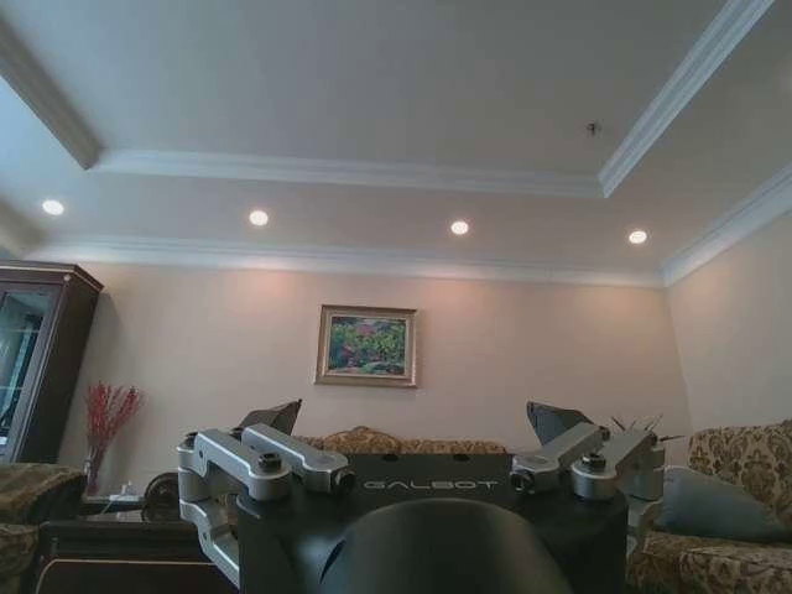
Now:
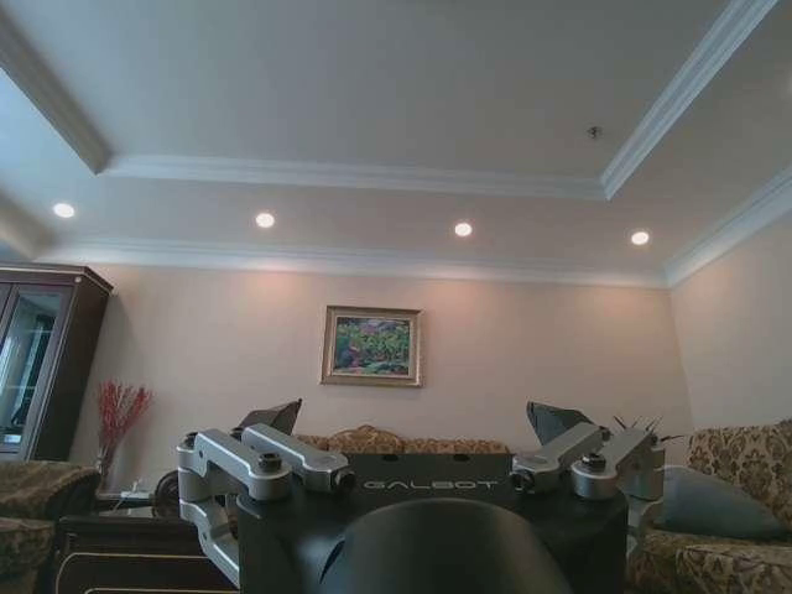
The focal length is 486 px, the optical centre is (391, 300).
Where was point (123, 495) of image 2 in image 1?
[111, 498]
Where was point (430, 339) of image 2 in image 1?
[426, 339]
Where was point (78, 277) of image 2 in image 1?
[67, 276]
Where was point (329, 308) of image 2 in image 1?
[324, 307]
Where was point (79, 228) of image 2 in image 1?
[69, 225]
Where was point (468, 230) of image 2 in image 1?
[465, 229]
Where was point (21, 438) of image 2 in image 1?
[8, 440]
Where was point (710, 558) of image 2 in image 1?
[716, 562]
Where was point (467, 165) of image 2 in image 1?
[464, 162]
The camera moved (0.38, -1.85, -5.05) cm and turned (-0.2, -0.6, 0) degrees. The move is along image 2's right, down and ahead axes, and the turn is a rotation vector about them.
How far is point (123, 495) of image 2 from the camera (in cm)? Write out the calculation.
Same point in image 1: (111, 498)
Lens distortion: small
Corrected for the turn = (111, 498) rotated by (0.2, 0.6, 0) degrees = (118, 495)
Parallax in x = 118 - 123 = -5 px, too small to triangulate
Depth by eye ≈ 256.1 cm
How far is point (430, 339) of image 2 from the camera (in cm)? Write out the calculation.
Same point in image 1: (426, 339)
Lens distortion: small
Corrected for the turn = (426, 339) rotated by (0.2, 0.6, 0) degrees = (431, 337)
Parallax in y = 337 - 339 = -2 px, too small to triangulate
Depth by eye ≈ 375.5 cm
